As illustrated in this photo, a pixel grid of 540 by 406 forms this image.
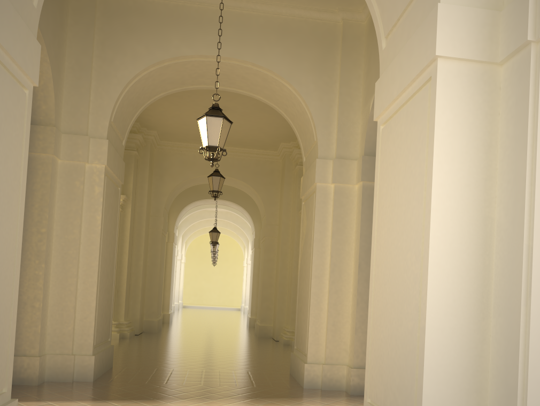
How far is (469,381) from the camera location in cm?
354

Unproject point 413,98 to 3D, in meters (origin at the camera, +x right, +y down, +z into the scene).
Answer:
(1.31, -0.94, 4.48)

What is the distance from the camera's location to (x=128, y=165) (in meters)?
14.8

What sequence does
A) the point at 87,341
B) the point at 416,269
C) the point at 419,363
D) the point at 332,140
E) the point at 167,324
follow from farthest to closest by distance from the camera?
the point at 167,324 → the point at 332,140 → the point at 87,341 → the point at 416,269 → the point at 419,363

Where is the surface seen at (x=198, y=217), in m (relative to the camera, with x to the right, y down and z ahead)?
(-4.58, 0.95, 30.09)

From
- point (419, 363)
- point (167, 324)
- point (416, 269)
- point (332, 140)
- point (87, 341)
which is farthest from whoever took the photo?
point (167, 324)

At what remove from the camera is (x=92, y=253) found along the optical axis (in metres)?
7.72

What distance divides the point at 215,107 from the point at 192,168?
10287 millimetres

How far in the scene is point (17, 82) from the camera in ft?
15.4

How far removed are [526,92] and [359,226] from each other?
14.8ft

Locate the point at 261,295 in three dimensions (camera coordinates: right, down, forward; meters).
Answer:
(-0.32, 3.30, 16.50)

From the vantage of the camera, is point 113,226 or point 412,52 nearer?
point 412,52

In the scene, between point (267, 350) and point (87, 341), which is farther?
point (267, 350)

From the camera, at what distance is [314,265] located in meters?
8.12

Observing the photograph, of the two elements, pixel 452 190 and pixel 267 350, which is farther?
pixel 267 350

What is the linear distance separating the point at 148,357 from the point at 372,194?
610 centimetres

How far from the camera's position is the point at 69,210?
25.3ft

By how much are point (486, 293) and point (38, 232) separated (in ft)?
21.1

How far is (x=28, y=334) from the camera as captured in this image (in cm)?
700

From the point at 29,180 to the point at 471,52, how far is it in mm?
6420

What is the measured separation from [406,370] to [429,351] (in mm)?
400

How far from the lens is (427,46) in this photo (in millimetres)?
4135

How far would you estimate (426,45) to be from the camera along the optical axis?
13.6 feet
